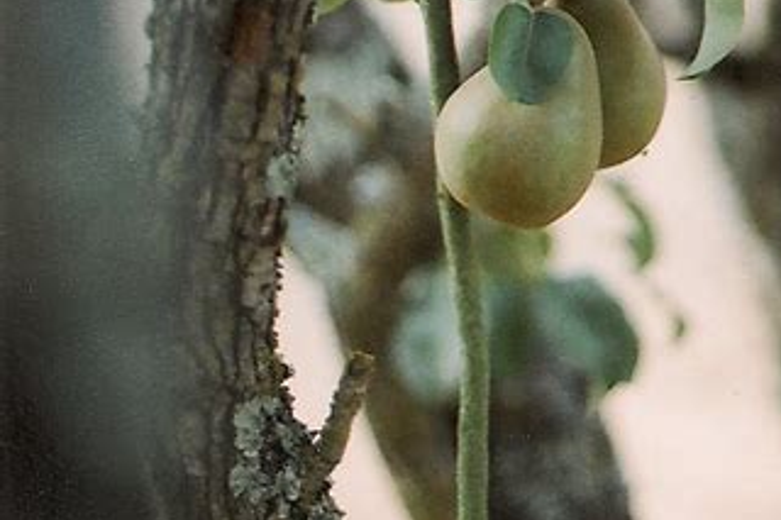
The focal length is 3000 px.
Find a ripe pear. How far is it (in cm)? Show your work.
Location: (523, 145)
Endpoints: (450, 191), (596, 96)
Apparent span = sqrt((596 - 450)^2 + (191 - 96)^2) = 174 px
Actual span: about 6.2 cm
Distance from the camera = focal length * actual span / apparent span = 3000 * 6.2 / 174 = 106.9 cm
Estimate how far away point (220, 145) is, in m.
1.046
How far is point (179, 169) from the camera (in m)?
1.050
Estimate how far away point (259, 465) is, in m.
1.073
